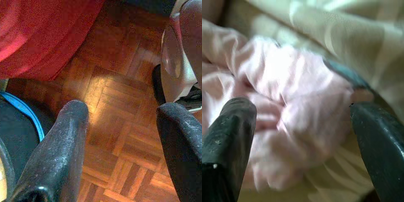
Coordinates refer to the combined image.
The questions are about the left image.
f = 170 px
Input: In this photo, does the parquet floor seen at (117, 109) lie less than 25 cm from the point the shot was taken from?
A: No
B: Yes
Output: A: No
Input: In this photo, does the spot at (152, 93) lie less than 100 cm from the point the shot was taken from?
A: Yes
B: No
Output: A: Yes
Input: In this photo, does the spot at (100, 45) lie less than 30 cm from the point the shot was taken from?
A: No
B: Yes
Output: A: No
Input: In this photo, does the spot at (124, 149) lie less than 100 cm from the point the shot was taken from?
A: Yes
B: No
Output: A: Yes
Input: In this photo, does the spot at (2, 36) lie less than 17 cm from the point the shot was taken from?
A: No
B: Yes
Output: A: No
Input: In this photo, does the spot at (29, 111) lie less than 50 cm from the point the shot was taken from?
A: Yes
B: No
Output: A: Yes
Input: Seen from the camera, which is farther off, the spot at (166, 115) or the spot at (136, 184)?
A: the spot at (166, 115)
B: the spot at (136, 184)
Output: B: the spot at (136, 184)
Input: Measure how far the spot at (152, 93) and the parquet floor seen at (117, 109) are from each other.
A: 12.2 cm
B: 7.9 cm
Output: A: 12.2 cm
